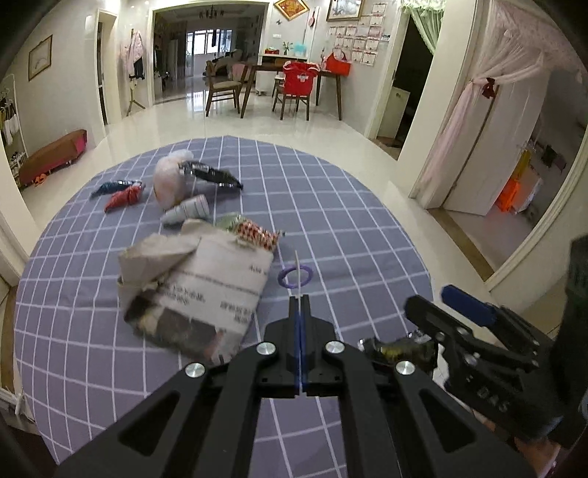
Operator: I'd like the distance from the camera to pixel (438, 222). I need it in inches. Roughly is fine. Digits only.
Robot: 60
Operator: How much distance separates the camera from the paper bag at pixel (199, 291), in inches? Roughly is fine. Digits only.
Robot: 7
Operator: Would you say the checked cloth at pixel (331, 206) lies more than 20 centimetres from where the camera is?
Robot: Yes.
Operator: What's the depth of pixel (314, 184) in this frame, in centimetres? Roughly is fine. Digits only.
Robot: 30
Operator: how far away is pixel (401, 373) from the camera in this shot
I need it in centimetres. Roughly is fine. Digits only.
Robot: 6
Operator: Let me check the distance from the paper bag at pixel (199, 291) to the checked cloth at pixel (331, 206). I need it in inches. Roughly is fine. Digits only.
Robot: 7
